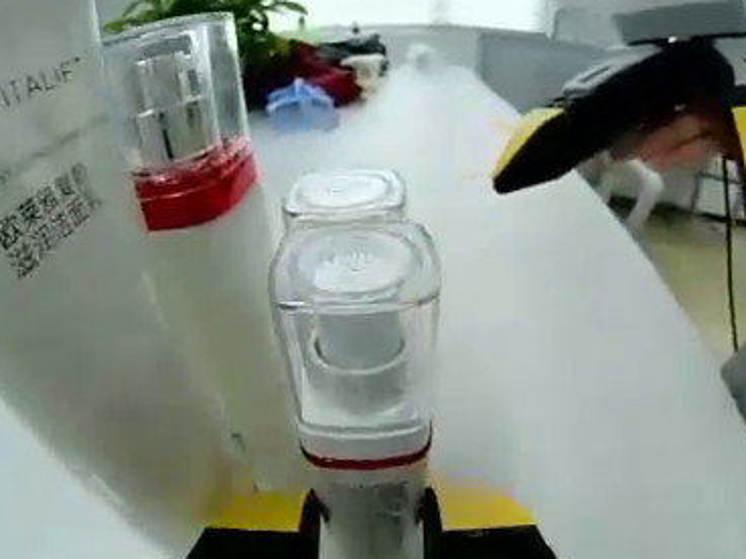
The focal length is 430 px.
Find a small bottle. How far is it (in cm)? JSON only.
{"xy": [353, 284], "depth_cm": 7.0}
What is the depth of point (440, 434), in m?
0.182
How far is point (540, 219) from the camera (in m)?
0.343
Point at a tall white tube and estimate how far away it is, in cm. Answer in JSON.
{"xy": [3, 191], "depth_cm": 4.0}
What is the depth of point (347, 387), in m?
0.075
